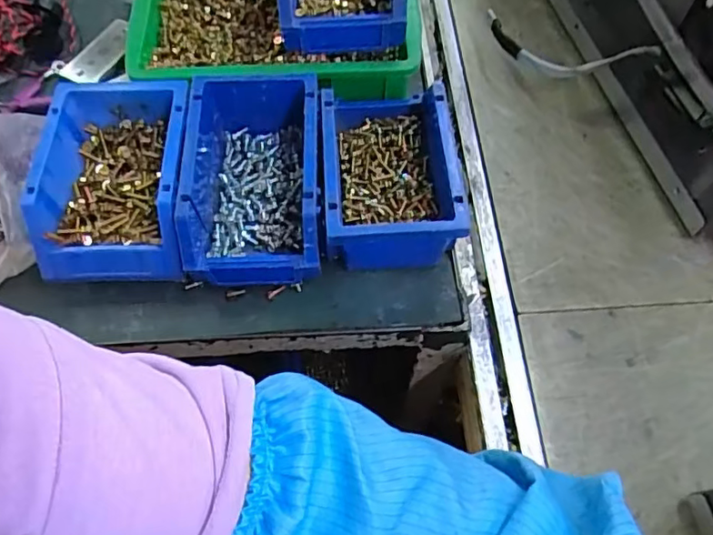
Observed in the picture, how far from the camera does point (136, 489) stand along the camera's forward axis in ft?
0.670

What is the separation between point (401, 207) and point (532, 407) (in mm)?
186

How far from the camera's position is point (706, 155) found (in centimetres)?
51.9

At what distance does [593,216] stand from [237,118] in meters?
0.330

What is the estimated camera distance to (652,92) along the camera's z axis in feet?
1.892

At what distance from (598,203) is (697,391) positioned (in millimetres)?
180

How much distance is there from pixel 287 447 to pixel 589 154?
424 mm

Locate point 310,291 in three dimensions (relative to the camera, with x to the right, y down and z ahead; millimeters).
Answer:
(-37, 19, 448)

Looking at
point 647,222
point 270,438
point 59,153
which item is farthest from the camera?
point 647,222

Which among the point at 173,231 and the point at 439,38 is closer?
the point at 173,231

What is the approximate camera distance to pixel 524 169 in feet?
1.717

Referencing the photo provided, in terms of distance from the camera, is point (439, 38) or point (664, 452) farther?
point (439, 38)

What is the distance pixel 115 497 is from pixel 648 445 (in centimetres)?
37.1

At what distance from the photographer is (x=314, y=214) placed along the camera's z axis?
0.400 metres

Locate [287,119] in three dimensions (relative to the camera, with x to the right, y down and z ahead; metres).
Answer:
(-0.061, -0.132, 0.496)

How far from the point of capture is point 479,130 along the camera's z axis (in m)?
0.548

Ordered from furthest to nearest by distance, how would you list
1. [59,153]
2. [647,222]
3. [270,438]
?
[647,222], [59,153], [270,438]

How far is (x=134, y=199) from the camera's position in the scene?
445mm

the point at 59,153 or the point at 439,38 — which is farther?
the point at 439,38

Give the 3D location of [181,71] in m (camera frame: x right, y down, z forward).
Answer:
(-0.145, -0.163, 0.460)

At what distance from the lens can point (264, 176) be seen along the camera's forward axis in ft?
1.600

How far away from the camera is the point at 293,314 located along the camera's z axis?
44.0 cm
